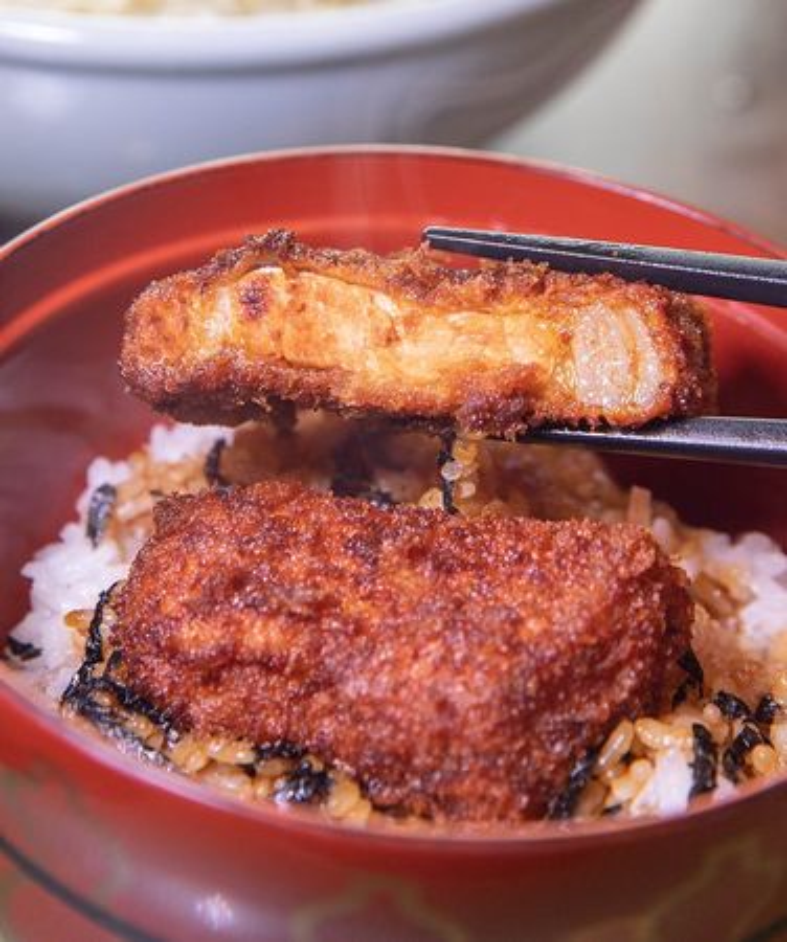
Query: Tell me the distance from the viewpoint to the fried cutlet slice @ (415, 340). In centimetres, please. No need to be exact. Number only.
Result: 29
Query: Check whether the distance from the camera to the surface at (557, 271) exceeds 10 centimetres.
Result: Yes
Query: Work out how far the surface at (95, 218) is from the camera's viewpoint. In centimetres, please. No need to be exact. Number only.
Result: 32
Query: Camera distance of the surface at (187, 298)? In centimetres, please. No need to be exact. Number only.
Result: 29
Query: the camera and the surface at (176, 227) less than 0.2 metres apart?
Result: No
